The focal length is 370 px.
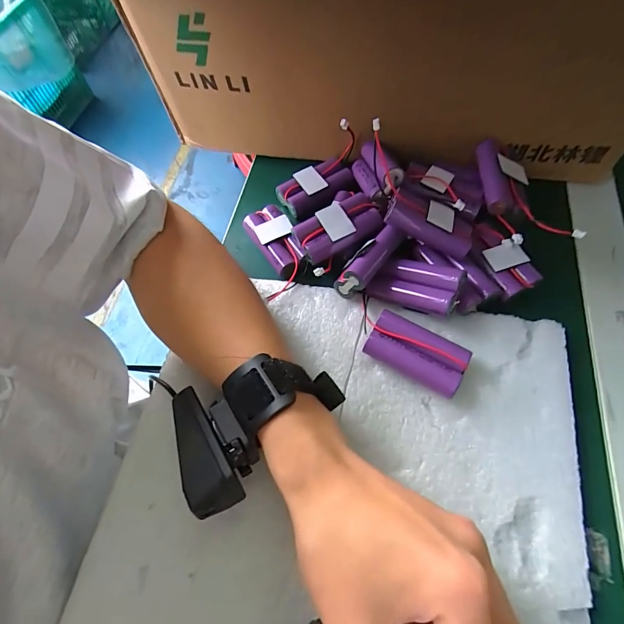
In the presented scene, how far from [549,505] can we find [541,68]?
0.876 ft

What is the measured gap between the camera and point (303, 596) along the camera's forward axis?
20.6 cm

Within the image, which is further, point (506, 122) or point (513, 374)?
point (506, 122)

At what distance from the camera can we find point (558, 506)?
215mm

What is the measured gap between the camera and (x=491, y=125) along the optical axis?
0.951 ft

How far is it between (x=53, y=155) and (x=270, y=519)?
0.783 ft

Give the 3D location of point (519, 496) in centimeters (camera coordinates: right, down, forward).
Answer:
(12.3, 10.9, 22.0)

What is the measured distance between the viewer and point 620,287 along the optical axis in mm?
290

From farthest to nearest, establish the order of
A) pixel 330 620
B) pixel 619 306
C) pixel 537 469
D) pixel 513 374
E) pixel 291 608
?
1. pixel 619 306
2. pixel 513 374
3. pixel 537 469
4. pixel 291 608
5. pixel 330 620

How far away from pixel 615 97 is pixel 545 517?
285 mm

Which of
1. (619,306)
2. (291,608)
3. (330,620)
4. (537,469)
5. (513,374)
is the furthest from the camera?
(619,306)

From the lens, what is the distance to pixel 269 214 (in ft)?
1.06

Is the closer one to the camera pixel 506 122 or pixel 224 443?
pixel 224 443

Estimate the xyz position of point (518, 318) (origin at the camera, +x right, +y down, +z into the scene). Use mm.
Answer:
(152, 5, 272)

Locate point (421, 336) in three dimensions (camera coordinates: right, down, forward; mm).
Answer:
(74, 17, 251)

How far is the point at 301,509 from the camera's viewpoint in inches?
6.76

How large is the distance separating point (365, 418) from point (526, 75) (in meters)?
0.25

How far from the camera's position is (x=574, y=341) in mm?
259

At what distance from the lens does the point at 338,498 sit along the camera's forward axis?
17.2cm

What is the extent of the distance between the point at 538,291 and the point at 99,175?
1.027 ft

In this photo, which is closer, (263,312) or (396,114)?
(263,312)

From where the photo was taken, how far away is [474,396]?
24.8 centimetres

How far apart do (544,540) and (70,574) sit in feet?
0.94
